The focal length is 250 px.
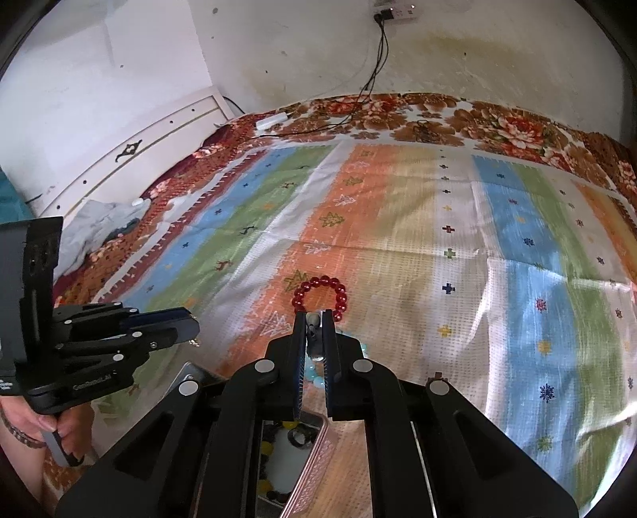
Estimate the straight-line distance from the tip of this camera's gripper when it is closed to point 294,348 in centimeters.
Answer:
3.9

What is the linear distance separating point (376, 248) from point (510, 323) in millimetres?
214

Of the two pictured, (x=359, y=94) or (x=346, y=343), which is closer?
(x=346, y=343)

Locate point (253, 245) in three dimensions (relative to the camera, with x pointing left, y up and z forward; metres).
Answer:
(0.109, 0.026, 0.405)

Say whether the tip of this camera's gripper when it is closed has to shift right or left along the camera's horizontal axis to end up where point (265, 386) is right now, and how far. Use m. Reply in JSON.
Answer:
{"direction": "left", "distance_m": 0.018}

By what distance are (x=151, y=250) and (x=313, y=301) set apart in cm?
42.8

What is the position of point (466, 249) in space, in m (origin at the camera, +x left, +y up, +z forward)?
(-0.210, 0.016, 0.298)

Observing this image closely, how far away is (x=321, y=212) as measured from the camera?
438 mm

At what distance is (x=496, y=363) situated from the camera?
18.8cm

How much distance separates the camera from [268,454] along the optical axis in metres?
0.18

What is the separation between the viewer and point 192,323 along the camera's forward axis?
162 millimetres

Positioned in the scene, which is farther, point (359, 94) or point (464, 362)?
point (359, 94)

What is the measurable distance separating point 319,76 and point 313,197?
0.79 m

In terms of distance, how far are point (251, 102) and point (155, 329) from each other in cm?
131.0

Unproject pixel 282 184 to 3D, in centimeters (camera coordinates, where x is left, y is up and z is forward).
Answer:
(8.2, 17.8, 54.8)

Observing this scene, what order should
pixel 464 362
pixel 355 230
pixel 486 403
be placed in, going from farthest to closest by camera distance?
1. pixel 355 230
2. pixel 464 362
3. pixel 486 403

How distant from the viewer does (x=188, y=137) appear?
37.26 inches

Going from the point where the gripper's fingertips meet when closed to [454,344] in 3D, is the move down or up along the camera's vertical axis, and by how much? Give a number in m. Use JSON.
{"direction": "down", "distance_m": 0.052}

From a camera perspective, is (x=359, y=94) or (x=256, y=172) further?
(x=359, y=94)

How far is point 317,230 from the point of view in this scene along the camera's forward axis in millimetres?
404

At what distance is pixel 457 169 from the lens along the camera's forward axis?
465 mm

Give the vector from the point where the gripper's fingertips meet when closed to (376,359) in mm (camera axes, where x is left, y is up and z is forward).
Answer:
(-60, -64, 104)

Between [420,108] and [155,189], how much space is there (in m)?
1.02

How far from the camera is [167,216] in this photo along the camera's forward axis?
0.59 m

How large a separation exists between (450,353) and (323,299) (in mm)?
165

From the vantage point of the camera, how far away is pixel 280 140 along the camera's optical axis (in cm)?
80.0

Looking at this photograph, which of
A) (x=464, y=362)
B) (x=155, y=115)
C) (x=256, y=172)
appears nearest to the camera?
(x=464, y=362)
